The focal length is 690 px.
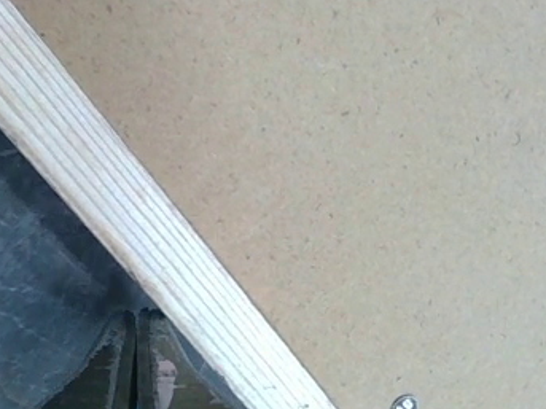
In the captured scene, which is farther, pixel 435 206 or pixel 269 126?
pixel 435 206

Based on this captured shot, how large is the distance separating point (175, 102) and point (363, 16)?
4.6 centimetres

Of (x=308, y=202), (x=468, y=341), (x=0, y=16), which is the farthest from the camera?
(x=468, y=341)

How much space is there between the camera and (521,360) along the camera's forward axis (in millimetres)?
203

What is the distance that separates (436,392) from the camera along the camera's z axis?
193 mm

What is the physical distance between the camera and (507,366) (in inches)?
7.93

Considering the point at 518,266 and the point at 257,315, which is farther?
the point at 518,266

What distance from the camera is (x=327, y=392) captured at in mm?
178

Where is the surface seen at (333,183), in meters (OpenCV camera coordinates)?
(0.013, -0.005, 0.164)

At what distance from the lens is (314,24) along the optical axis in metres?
0.153

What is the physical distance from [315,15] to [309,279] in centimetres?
6.0

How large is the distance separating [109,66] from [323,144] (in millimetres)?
52

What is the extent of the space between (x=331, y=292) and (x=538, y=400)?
7.9cm

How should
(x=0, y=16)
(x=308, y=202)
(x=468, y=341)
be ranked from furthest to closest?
(x=468, y=341) > (x=308, y=202) > (x=0, y=16)

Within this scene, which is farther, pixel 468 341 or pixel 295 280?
pixel 468 341

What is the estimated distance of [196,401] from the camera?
0.092m

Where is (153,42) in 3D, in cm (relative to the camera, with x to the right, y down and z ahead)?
(-2.4, -3.3, 13.8)

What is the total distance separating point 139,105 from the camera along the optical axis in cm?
14.0

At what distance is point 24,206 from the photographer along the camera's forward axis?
136 mm

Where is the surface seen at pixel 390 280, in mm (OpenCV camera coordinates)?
(28, 19, 178)

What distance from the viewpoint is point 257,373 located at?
16.1cm

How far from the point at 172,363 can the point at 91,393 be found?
1.7 cm

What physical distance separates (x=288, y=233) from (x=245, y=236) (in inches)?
0.42
